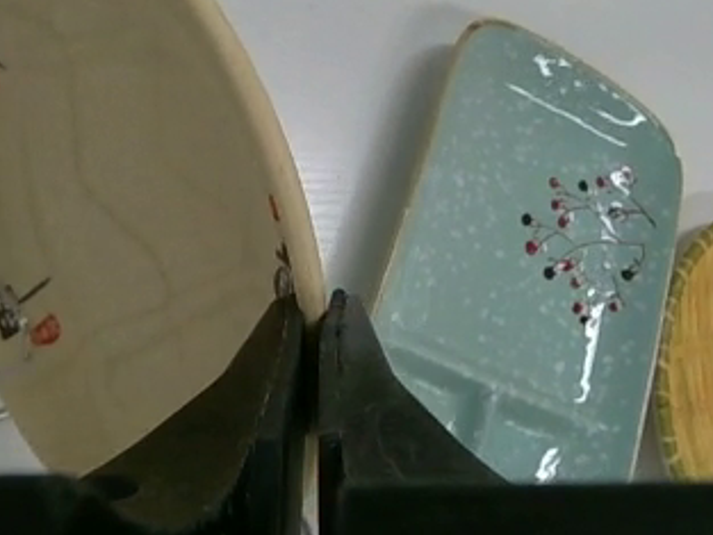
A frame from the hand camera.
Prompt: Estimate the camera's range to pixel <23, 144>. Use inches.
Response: around 7.9 inches

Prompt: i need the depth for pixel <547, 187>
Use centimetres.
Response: around 39.2 centimetres

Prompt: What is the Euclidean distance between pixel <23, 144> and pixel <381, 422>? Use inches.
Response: around 5.6 inches

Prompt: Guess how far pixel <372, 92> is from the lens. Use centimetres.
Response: around 37.1 centimetres

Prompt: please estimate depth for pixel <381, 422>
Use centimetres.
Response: around 9.2 centimetres

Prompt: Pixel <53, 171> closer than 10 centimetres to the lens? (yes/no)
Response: no

